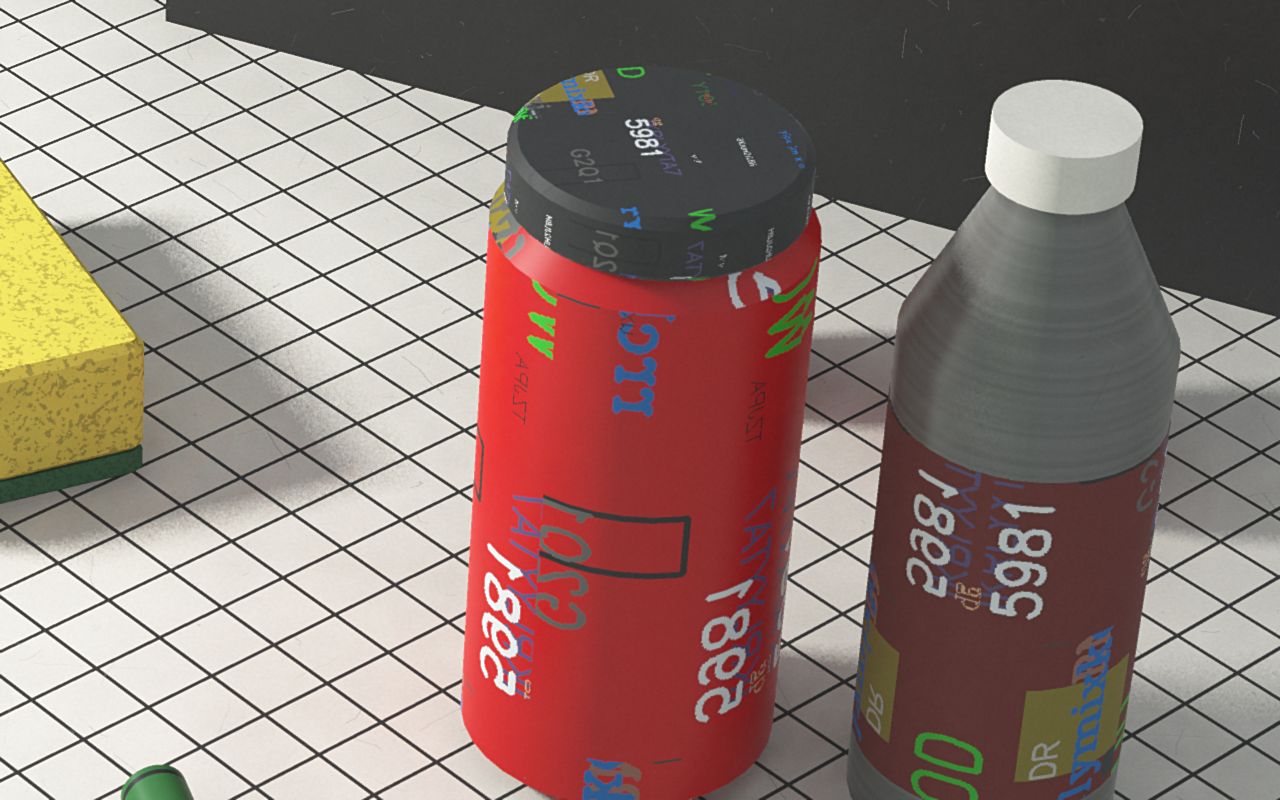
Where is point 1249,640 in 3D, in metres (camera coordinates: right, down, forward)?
(0.138, 0.055, 1.148)

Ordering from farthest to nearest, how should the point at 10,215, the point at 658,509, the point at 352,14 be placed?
1. the point at 352,14
2. the point at 10,215
3. the point at 658,509

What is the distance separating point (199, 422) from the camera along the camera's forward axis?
3.912 feet

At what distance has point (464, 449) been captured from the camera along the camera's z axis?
119.0 cm

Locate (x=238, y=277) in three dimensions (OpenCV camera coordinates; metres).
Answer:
(-0.099, -0.030, 1.245)

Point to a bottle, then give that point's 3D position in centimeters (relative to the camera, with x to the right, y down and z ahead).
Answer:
(1019, 476), at (7.6, 1.5, 101.7)

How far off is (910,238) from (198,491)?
213mm

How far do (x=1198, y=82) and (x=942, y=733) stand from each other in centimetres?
24.3

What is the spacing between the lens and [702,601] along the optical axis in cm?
104.7

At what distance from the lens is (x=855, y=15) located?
4.146ft

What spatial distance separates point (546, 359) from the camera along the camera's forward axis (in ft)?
3.341

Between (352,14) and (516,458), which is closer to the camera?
(516,458)

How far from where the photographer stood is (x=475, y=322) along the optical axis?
123.6 centimetres

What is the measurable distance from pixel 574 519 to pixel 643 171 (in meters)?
0.076

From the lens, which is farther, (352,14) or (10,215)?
(352,14)

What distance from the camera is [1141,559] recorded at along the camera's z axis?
104.6 cm

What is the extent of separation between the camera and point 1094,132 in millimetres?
1000

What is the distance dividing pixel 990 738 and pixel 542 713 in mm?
94
